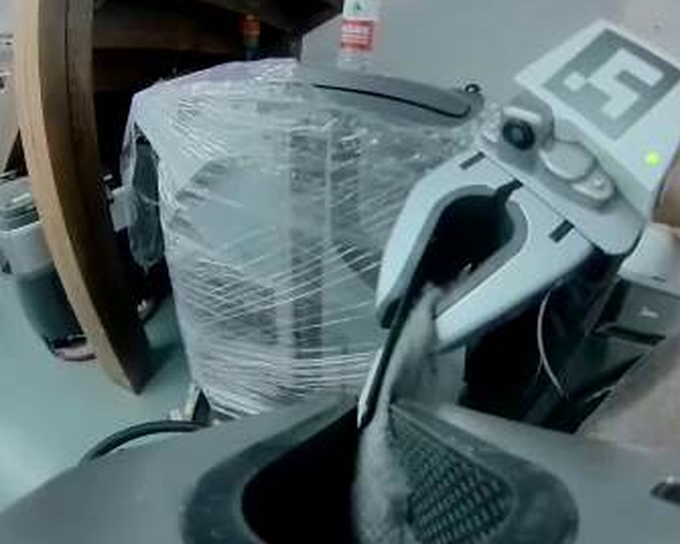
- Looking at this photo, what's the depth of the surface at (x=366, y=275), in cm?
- 52.2 centimeters
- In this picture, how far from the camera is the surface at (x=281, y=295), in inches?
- 22.0 inches
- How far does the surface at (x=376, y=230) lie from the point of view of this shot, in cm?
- 48.2 centimeters
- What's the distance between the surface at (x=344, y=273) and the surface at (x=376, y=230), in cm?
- 9.4 centimeters
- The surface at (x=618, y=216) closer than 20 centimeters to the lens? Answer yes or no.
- Yes
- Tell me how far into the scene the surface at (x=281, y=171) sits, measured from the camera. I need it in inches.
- 17.4 inches
